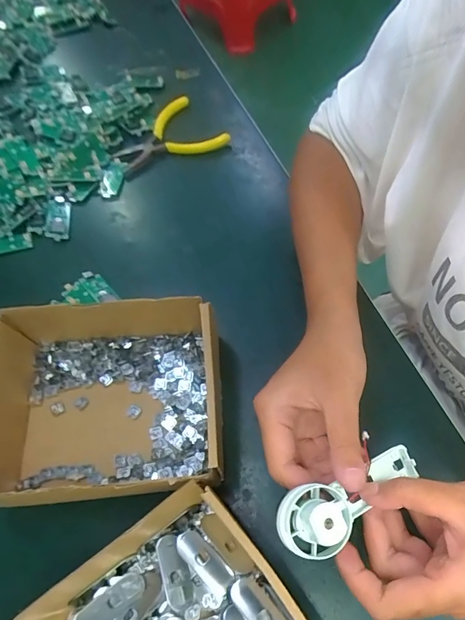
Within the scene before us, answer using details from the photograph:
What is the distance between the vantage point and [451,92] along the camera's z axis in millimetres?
251

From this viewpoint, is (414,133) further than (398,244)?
No

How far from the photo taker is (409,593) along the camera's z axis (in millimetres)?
158

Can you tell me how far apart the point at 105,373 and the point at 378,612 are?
0.900 ft

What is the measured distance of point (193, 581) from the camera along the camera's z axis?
248mm

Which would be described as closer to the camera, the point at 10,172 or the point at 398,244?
the point at 398,244

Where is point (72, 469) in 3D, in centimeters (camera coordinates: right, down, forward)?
(-11.9, 12.7, 31.0)

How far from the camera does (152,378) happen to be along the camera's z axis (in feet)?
1.130

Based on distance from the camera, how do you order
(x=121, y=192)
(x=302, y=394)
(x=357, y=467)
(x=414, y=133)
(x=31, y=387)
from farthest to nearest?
(x=121, y=192) > (x=31, y=387) > (x=414, y=133) > (x=302, y=394) > (x=357, y=467)

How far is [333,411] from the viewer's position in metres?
0.223

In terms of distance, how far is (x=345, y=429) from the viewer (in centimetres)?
21.6

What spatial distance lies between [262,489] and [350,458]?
0.108 metres

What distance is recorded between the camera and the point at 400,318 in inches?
17.42

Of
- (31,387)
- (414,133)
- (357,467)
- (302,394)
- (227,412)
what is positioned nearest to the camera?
(357,467)

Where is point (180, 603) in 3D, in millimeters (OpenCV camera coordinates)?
(-36, 201, 243)

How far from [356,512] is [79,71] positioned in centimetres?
59.4

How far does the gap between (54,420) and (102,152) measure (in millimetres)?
299

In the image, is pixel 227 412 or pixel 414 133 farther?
pixel 227 412

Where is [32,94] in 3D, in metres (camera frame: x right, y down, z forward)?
(-0.209, -0.222, 0.560)

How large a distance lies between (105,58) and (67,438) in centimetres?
48.7

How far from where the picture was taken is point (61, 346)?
36.9 centimetres

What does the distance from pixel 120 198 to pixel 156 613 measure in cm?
39.2

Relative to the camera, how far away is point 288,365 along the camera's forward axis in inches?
10.10
